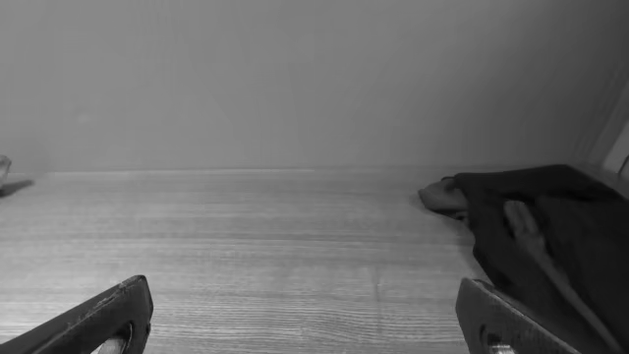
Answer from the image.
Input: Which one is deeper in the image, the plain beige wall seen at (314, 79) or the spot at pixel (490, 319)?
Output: the plain beige wall seen at (314, 79)
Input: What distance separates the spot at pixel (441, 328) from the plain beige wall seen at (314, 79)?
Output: 41.7 cm
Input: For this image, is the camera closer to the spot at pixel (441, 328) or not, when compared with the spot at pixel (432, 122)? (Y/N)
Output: Y
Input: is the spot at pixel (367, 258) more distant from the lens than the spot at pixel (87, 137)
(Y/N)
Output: N
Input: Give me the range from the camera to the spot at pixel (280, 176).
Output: 60.6 cm
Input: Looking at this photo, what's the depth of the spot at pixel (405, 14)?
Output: 49.7 cm
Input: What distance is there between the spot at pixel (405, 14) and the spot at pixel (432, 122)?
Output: 19.3 cm
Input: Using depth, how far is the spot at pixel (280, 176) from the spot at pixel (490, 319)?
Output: 53.8 cm
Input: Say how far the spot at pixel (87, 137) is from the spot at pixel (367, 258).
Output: 57.4 cm
